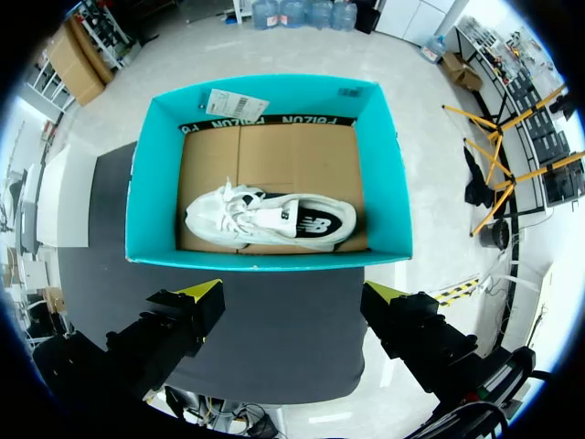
Does the spot at x=304, y=106 lie farther from the camera than the spot at x=445, y=230? Answer in JSON.

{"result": false}

how far is the spot at x=304, y=106 from the spot at x=413, y=189 in real life
Measure in millimeters. A rough figure will do. Answer in JSON.

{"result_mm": 1215}

Who's farther from the camera here, the spot at x=293, y=51 or the spot at x=349, y=192? Answer in JSON.

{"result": "spot at x=293, y=51"}

what's the gap in depth from the spot at x=223, y=344 to the spot at x=413, y=189
Measure in millimeters. A rough figure will do. Answer in JSON.

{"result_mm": 867}

The spot at x=242, y=162 is how far from the camera in millimeters? A rough figure will do. Answer in JSON.

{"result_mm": 377}

What is the distance between the spot at x=293, y=51 and the spot at x=223, y=344, measured point to point in millimeters? A rough figure will do. Answer in JSON.

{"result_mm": 2094}

